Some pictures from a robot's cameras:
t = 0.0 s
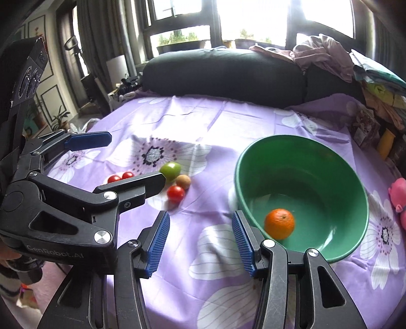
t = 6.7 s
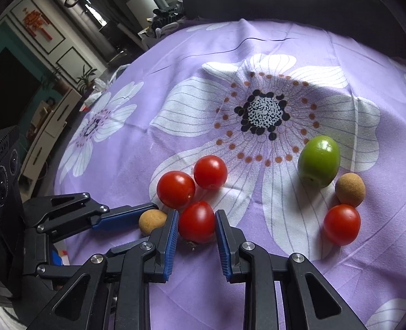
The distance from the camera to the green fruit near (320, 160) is 9.1 centimetres.
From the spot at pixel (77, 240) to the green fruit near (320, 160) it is 24.3 centimetres.
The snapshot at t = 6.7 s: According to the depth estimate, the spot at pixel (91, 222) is 10.9 centimetres from the camera.
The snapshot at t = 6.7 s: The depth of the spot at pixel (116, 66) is 172.8 centimetres.
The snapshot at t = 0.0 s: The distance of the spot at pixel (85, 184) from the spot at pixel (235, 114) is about 43.2 centimetres.
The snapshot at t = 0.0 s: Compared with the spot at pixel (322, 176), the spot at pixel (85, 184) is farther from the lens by 3.8 centimetres.
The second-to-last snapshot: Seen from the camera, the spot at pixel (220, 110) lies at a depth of 45.1 centimetres.
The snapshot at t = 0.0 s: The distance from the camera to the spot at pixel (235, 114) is 43.5 centimetres.
